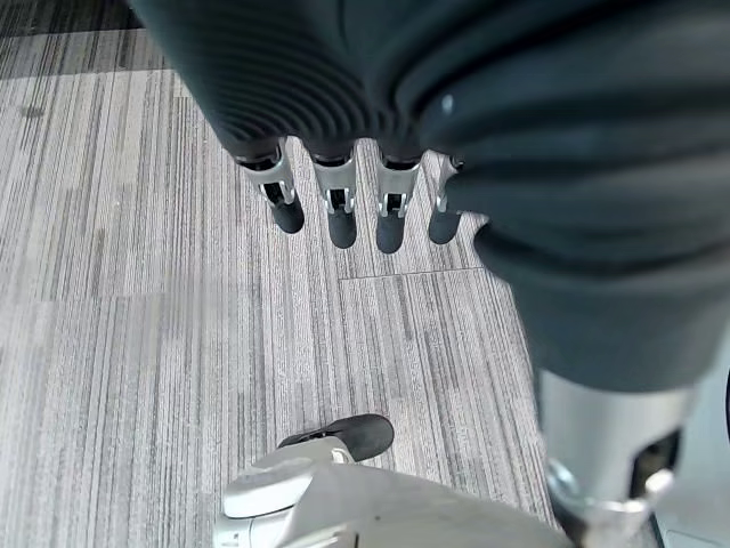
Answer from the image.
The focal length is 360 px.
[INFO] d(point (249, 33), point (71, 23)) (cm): 108
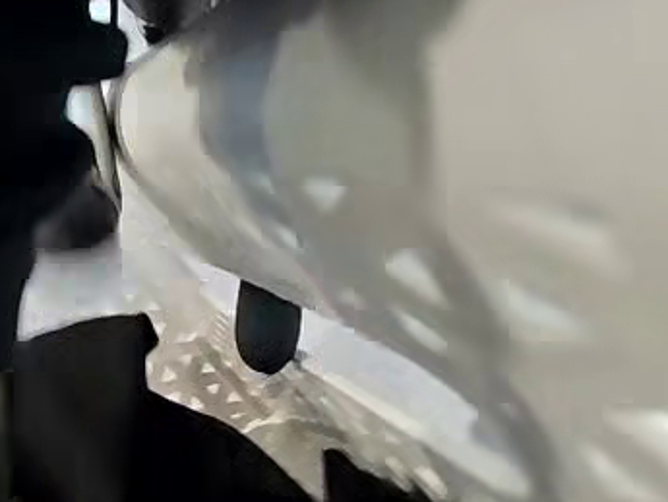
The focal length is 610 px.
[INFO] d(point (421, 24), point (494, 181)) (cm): 2
